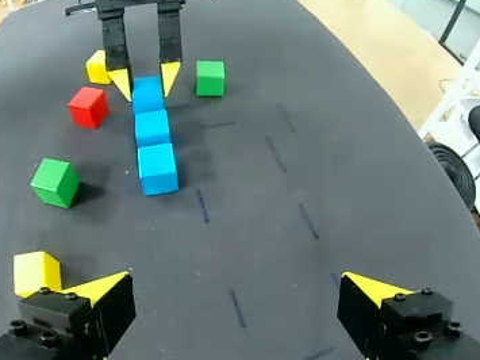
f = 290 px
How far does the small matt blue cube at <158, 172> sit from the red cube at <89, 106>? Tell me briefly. About 11.4 centimeters.
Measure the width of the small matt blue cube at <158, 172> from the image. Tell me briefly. 2.8 centimeters wide.
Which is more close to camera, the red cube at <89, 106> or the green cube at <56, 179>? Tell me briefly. The green cube sits closer.
